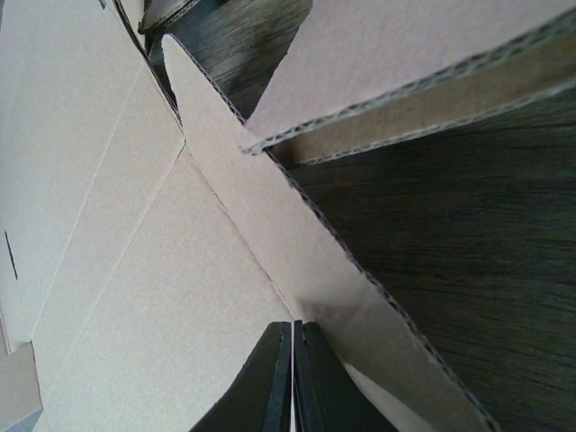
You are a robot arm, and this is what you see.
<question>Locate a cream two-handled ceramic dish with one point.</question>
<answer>Not in view</answer>
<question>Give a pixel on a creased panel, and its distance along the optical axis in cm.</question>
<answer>(135, 270), 17.1 centimetres</answer>
